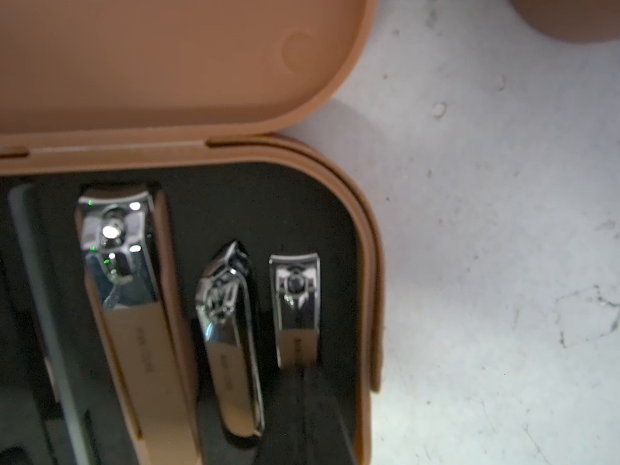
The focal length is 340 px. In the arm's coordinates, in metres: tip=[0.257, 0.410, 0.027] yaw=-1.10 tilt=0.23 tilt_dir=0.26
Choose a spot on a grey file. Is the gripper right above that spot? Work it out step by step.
Grey file: pixel (47, 304)
Where the gripper would land: (299, 355)
Offset right in the image ≈ -0.061 m
Offset up in the image ≈ 0.028 m
Image right, in the arm's axes = (cos(yaw), sin(yaw)) = (cos(-1.10), sin(-1.10)) = (0.454, -0.891)
Image up, in the arm's axes = (-sin(yaw), cos(yaw)) = (0.891, 0.454)
Move = offset right × image right + offset up × image up = -0.061 × (0.454, -0.891) + 0.028 × (0.891, 0.454) = (-0.003, 0.067) m
New position = tip + move = (0.257, 0.410) + (-0.003, 0.067) = (0.254, 0.477) m
Distance to move = √((-0.003)² + 0.067²) = 0.067 m
Lined up (within 0.02 m)? 0.067 ≥ 0.02, so no
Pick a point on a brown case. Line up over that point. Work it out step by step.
Brown case: pixel (135, 157)
Where the gripper would land: (299, 355)
Offset right in the image ≈ -0.035 m
Offset up in the image ≈ 0.061 m
Image right, in the arm's axes = (cos(yaw), sin(yaw)) = (cos(-1.10), sin(-1.10)) = (0.454, -0.891)
Image up, in the arm's axes = (-sin(yaw), cos(yaw)) = (0.891, 0.454)
Move = offset right × image right + offset up × image up = -0.035 × (0.454, -0.891) + 0.061 × (0.891, 0.454) = (0.038, 0.059) m
New position = tip + move = (0.257, 0.410) + (0.038, 0.059) = (0.295, 0.469) m
Distance to move = √(0.038² + 0.059²) = 0.070 m
Lined up to begin with (within 0.02 m)? 0.070 ≥ 0.02, so no
